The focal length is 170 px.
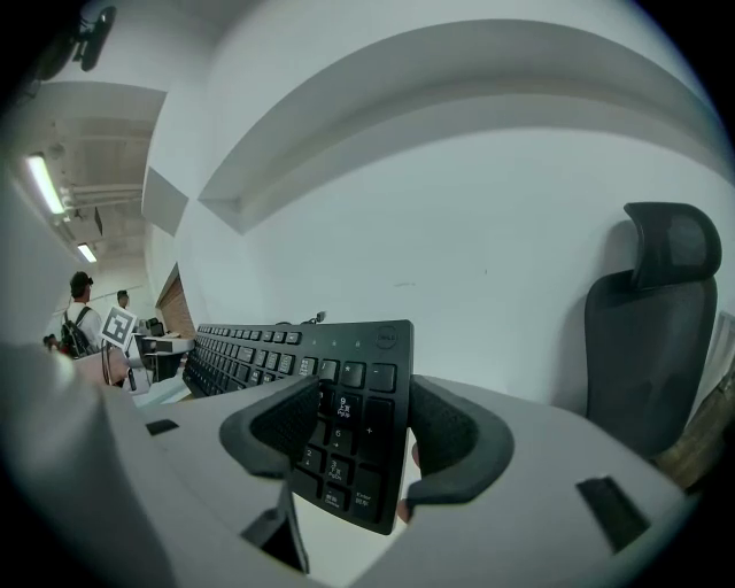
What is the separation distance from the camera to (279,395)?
0.07 m

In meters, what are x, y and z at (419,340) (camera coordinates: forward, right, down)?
(0.408, 0.131, 0.126)

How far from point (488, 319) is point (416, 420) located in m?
0.34

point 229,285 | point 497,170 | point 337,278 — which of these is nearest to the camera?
point 497,170

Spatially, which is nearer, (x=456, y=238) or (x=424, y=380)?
(x=424, y=380)

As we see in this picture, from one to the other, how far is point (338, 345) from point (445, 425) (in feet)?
0.26

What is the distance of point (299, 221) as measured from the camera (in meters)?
0.47

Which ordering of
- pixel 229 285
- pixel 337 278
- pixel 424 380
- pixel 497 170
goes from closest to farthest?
pixel 424 380 < pixel 497 170 < pixel 337 278 < pixel 229 285

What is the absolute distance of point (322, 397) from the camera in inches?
4.05

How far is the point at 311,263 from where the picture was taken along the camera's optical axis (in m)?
0.49

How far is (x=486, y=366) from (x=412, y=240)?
1.151 ft

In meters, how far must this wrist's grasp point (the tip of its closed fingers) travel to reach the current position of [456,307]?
0.33

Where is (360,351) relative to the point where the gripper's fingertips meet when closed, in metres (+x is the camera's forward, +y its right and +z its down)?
(0.002, 0.003, -0.012)

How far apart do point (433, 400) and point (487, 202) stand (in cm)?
37.6

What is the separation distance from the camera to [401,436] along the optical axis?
80 mm

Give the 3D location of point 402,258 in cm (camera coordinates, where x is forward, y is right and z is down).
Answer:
(38.4, 8.1, -6.9)

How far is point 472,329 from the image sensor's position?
1.153 ft

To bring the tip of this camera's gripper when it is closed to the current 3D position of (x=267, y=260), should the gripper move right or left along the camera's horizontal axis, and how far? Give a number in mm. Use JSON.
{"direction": "left", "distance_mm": 350}

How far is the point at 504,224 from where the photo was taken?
0.28m

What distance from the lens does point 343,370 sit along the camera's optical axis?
10.6cm

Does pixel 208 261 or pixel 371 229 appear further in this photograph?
pixel 208 261

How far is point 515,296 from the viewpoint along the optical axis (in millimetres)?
300

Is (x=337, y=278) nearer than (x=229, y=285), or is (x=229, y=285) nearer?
(x=337, y=278)

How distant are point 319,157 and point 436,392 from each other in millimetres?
554

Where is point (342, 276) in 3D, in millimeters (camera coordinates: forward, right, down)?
(457, -63, -35)

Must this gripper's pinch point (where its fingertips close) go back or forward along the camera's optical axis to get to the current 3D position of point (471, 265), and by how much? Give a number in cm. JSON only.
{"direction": "forward", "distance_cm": 22.1}

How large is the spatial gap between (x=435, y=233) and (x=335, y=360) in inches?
13.00
